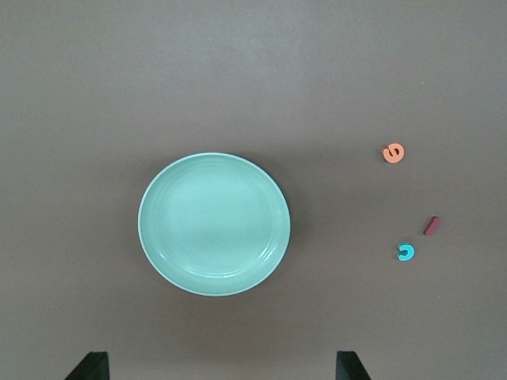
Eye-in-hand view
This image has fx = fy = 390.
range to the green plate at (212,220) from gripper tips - 363 mm
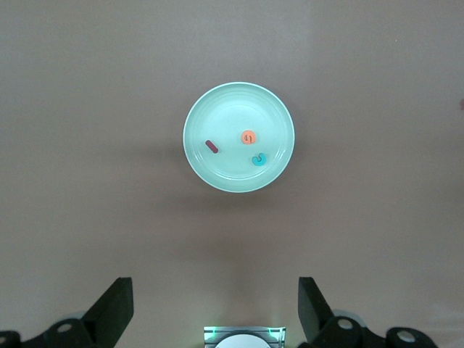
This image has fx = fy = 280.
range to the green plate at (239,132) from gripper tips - 381 mm
